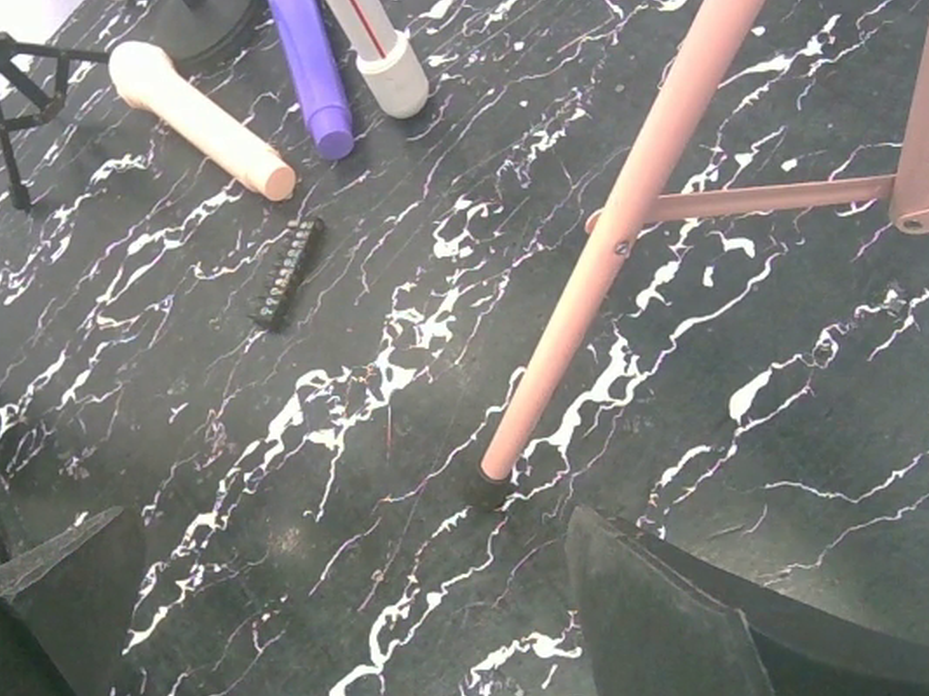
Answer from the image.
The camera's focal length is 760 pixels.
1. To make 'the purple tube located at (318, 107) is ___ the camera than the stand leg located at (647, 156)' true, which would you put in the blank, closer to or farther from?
farther from
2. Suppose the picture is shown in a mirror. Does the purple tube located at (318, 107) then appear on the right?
yes
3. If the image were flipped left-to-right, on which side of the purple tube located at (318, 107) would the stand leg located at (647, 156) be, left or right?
left
